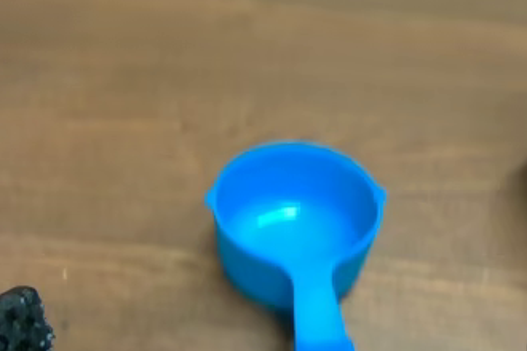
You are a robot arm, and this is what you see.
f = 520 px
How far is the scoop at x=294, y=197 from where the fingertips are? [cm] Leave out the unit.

21.1

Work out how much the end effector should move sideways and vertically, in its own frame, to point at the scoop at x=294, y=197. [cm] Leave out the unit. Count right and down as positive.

[-0.4, 9.6]

